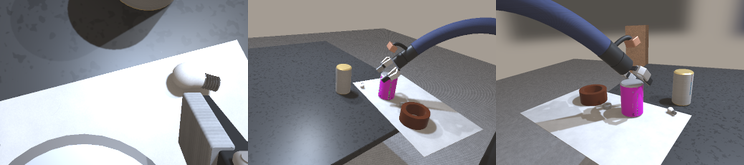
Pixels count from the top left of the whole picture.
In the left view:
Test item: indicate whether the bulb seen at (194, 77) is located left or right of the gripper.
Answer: Right.
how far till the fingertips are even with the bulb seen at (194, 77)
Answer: 0.100 m.
